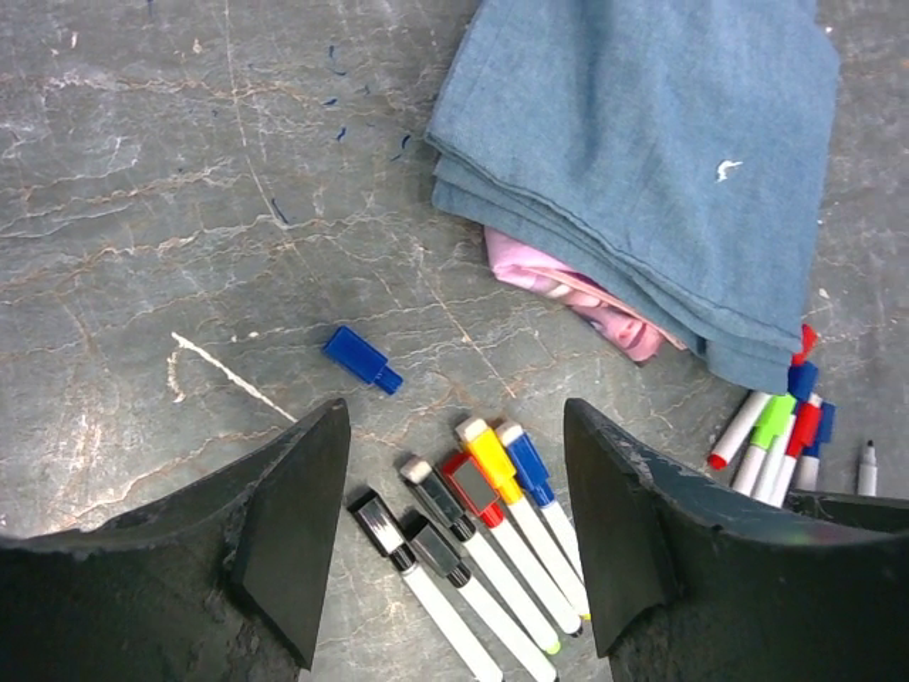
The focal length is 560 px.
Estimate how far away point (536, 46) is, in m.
0.23
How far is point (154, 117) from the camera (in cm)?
20.1
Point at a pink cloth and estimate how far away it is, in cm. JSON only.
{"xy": [521, 266], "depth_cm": 23.5}
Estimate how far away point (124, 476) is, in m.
0.19
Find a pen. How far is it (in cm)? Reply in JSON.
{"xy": [418, 475], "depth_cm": 22.3}
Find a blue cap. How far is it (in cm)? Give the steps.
Position in the image: (345, 347)
Edges: (331, 336), (398, 388)
Apparent size = √((398 - 331)² + (388 - 336)²) = 85 px
Physical size ≈ 3.3 cm
Distance from the camera = focal length × physical size / apparent size = 560 × 3.3 / 85 = 21.7 cm
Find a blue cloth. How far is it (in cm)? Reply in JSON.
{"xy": [588, 120], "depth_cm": 23.1}
